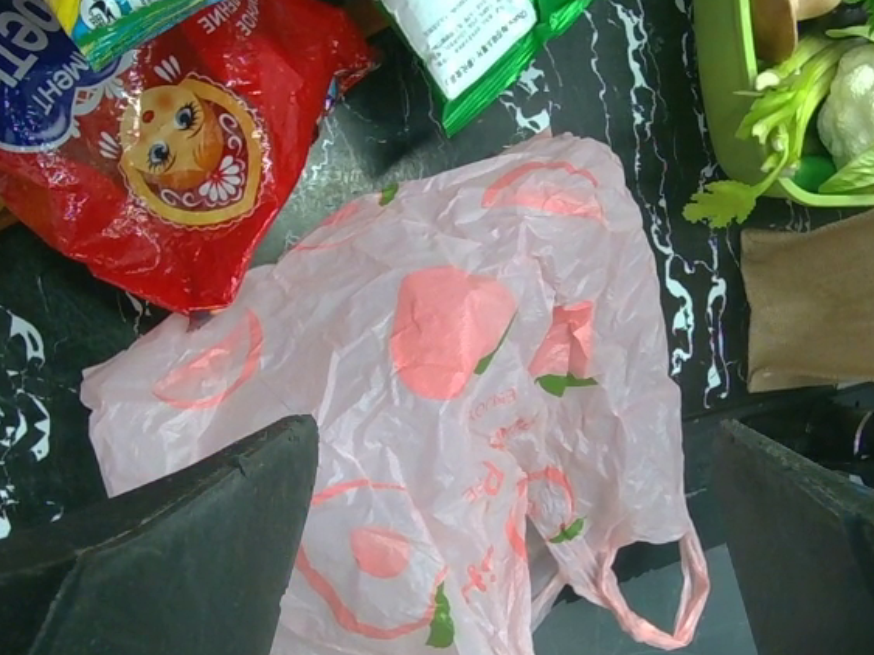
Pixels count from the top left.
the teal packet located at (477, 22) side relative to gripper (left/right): left
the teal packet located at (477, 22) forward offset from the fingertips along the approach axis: 28 cm
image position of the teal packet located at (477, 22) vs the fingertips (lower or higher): higher
